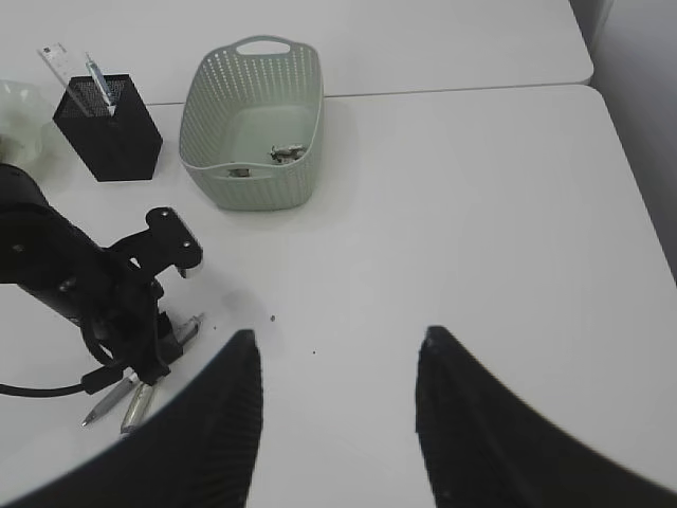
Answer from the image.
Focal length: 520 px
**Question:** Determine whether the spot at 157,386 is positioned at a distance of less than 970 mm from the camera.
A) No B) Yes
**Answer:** B) Yes

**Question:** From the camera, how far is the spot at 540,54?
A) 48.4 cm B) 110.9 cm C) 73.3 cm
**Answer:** C) 73.3 cm

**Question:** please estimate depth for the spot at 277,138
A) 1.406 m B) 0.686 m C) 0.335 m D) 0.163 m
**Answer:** B) 0.686 m

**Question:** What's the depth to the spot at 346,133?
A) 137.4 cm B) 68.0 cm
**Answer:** B) 68.0 cm

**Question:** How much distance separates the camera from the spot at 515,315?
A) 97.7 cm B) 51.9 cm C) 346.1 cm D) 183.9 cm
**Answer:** B) 51.9 cm

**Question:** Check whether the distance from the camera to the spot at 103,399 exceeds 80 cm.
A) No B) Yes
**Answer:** A) No

